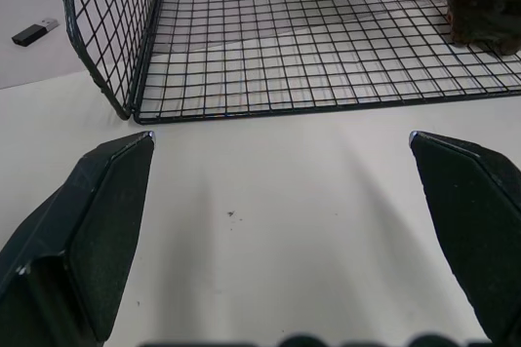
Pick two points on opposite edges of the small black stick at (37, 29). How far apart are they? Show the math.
Real size ≈ 3.6 cm
Opposite edges: (16, 43), (55, 19)
Size in the image = √((55 - 16)² + (43 - 19)²) = 46 px
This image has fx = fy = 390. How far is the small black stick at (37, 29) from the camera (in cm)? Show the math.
Depth = focal length × real size / size in the image = 390 × 3.6 / 46 = 30.5 cm
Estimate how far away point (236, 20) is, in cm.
30.5
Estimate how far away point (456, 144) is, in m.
0.087
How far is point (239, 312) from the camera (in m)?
0.149
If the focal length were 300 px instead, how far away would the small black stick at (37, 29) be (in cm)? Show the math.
Depth = focal length × real size / size in the image = 300 × 3.6 / 46 = 23.5 cm
